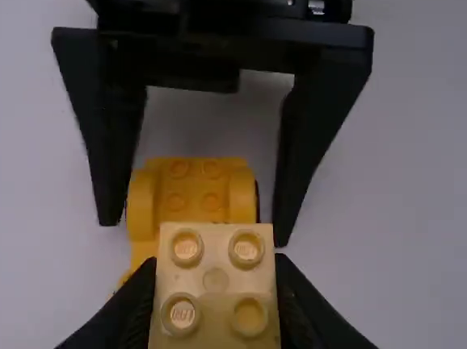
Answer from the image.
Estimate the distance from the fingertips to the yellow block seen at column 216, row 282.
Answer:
Looks like 1.3 centimeters.
